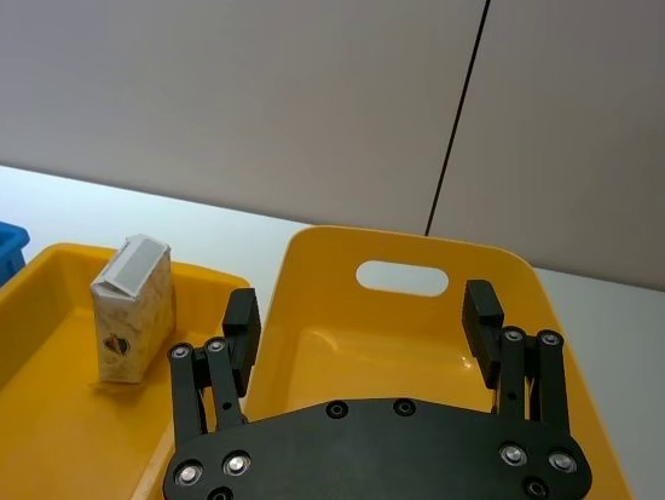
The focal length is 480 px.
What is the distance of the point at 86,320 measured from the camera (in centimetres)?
43.6

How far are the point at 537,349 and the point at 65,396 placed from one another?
1.189 feet

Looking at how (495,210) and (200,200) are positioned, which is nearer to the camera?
(495,210)

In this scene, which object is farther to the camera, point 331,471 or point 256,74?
point 256,74

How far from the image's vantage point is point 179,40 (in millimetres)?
518

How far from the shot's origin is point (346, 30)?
48.3 centimetres

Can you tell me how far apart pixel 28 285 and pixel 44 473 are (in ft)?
0.472

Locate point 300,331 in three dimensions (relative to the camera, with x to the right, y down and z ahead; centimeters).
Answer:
(-3.0, 7.6, 44.9)

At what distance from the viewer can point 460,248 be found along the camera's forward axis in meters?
0.406

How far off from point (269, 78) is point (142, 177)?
231 mm

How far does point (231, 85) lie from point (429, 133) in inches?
9.06

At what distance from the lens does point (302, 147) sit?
1.867 ft

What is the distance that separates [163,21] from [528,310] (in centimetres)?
46.7

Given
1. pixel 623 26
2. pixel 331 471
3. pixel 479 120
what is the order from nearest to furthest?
pixel 331 471 → pixel 623 26 → pixel 479 120

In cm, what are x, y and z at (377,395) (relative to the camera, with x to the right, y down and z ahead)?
(4.1, 13.0, 42.5)

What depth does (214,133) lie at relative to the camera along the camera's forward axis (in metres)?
0.578

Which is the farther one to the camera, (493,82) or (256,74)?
(256,74)

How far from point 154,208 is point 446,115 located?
1.222 ft

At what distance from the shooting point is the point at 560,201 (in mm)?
555

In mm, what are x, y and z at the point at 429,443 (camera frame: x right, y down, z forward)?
(22, 44, 108)

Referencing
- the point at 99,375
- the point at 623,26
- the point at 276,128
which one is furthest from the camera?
the point at 276,128

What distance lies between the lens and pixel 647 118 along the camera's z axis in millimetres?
477

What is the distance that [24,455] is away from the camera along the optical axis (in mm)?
335
